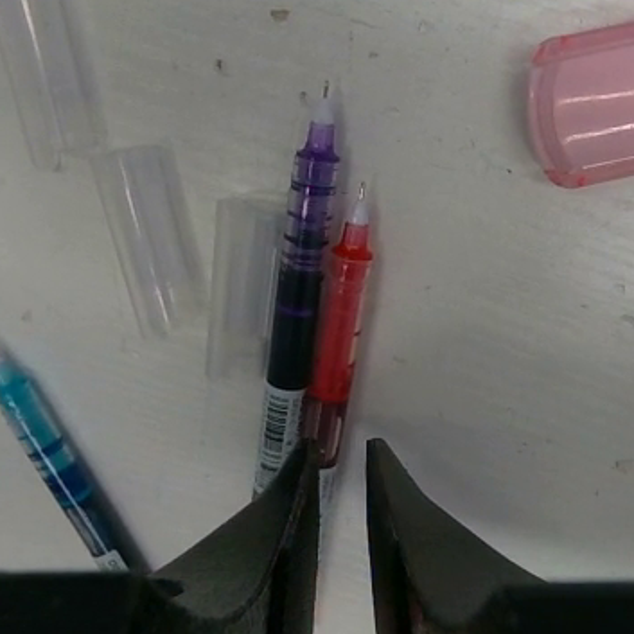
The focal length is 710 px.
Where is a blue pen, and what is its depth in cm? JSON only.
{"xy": [18, 399], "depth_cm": 17.4}
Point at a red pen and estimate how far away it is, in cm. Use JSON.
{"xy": [349, 264], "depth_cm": 14.7}
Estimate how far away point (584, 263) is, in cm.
14.6
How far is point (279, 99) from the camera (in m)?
0.142
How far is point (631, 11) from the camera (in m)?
0.127
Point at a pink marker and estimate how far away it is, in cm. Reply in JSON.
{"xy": [629, 99], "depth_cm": 12.1}
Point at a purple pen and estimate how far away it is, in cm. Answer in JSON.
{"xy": [318, 162], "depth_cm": 13.9}
